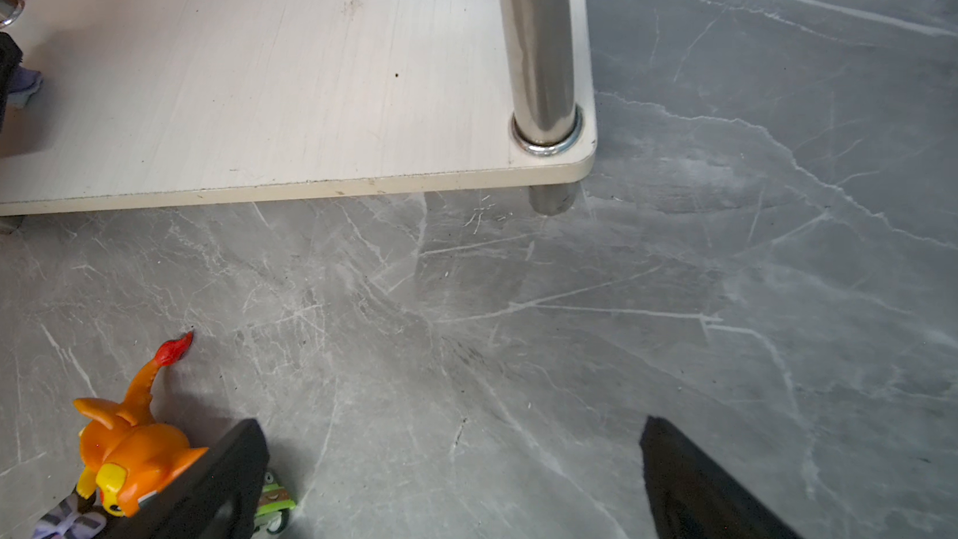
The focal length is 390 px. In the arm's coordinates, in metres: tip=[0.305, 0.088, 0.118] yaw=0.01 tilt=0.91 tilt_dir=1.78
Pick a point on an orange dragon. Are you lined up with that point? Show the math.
Orange dragon: pixel (132, 444)
Going straight down, the gripper lands at: (509, 424)
Offset right in the picture ≈ -0.187 m
Offset up in the picture ≈ -0.010 m
Picture right, in the arm's axes = (cos(yaw), sin(yaw)) = (cos(0.01), sin(0.01)) = (1.000, 0.010)
Picture up, in the arm's axes = (-sin(yaw), cos(yaw)) = (-0.010, 1.000)
Move = offset right × picture right + offset up × picture up = -0.187 × (1.000, 0.010) + (-0.010) × (-0.010, 1.000) = (-0.187, -0.012) m
New position = tip + move = (0.305, 0.088) + (-0.187, -0.012) = (0.118, 0.076) m
Distance to move = √((-0.187)² + (-0.012)²) = 0.187 m
Lined up (within 0.02 m)? 0.187 ≥ 0.02, so no
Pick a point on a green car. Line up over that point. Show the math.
Green car: pixel (273, 504)
Going straight down, the gripper lands at: (509, 424)
Offset right in the picture ≈ -0.114 m
Offset up in the picture ≈ -0.034 m
Picture right, in the arm's axes = (cos(yaw), sin(yaw)) = (cos(0.01), sin(0.01)) = (1.000, 0.010)
Picture up, in the arm's axes = (-sin(yaw), cos(yaw)) = (-0.010, 1.000)
Move = offset right × picture right + offset up × picture up = -0.114 × (1.000, 0.010) + (-0.034) × (-0.010, 1.000) = (-0.114, -0.035) m
New position = tip + move = (0.305, 0.088) + (-0.114, -0.035) = (0.191, 0.053) m
Distance to move = √((-0.114)² + (-0.035)²) = 0.119 m
Lined up before the move (within 0.02 m)? 0.119 ≥ 0.02, so no
